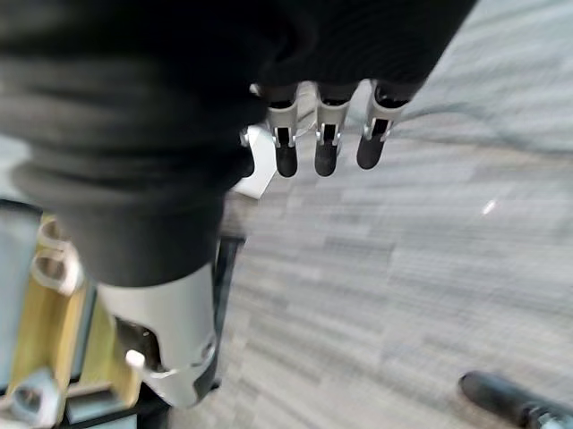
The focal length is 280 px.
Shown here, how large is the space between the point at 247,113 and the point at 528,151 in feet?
2.28

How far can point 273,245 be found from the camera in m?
0.93

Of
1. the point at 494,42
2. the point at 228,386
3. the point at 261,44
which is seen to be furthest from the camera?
the point at 228,386

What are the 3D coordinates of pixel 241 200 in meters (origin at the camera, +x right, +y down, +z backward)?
(-0.125, -0.102, -1.089)

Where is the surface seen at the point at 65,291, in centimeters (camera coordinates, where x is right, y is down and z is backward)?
(-50.3, 15.9, -67.8)

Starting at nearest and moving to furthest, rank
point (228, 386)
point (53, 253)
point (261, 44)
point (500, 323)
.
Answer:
point (261, 44)
point (500, 323)
point (53, 253)
point (228, 386)

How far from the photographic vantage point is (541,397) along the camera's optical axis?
0.45 metres

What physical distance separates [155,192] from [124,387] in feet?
3.27

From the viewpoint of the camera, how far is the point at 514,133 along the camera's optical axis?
0.55 metres

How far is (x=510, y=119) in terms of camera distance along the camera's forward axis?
56.0 cm

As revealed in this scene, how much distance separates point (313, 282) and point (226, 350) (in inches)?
17.35

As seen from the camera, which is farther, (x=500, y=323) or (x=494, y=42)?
(x=494, y=42)

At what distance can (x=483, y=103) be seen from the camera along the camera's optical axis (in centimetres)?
60.0

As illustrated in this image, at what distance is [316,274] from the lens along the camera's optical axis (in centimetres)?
79.6

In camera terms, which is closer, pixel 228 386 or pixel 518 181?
pixel 518 181

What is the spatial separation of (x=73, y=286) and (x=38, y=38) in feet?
2.54

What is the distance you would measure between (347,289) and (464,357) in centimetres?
27.0

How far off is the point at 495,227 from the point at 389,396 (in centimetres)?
41.8

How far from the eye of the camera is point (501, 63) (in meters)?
0.59

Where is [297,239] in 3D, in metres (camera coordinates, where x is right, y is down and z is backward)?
(0.076, 0.042, -0.866)

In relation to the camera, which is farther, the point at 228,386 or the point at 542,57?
the point at 228,386

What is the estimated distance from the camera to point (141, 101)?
0.143 ft

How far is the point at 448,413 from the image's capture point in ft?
1.76
